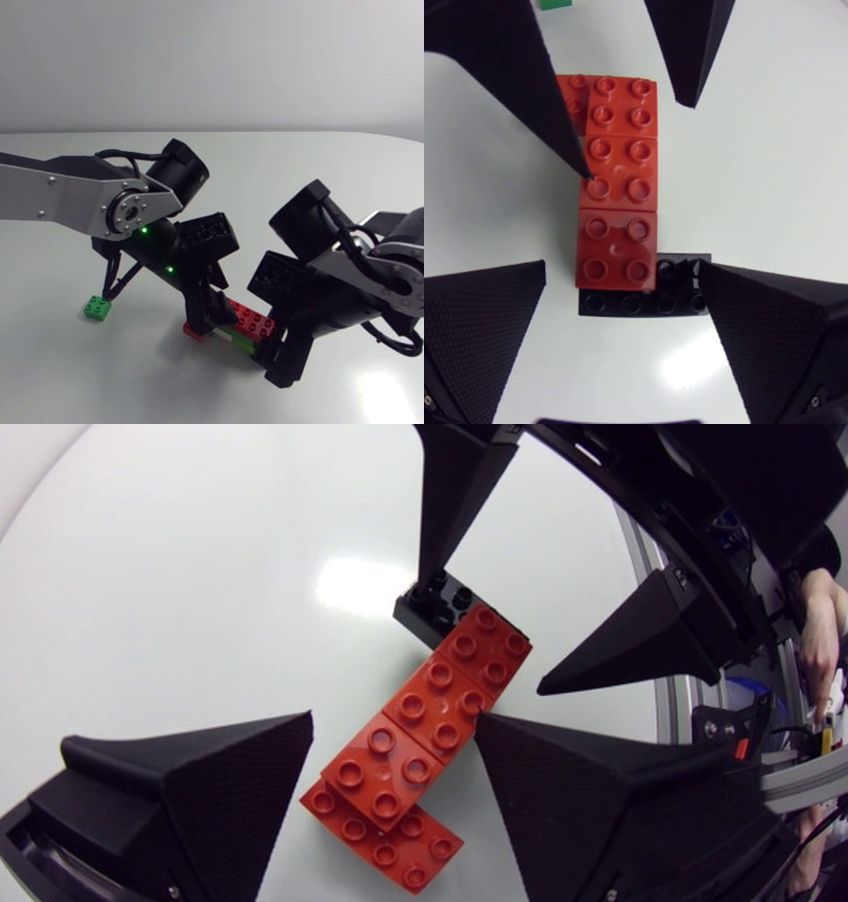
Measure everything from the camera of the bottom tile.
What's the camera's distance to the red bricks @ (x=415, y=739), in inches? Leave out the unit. 4.5
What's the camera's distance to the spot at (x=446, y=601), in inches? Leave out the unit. 6.1
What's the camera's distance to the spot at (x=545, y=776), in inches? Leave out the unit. 2.7
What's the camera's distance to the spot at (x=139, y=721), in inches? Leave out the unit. 6.1
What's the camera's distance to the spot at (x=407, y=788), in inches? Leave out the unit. 4.4
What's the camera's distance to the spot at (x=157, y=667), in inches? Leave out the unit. 6.7
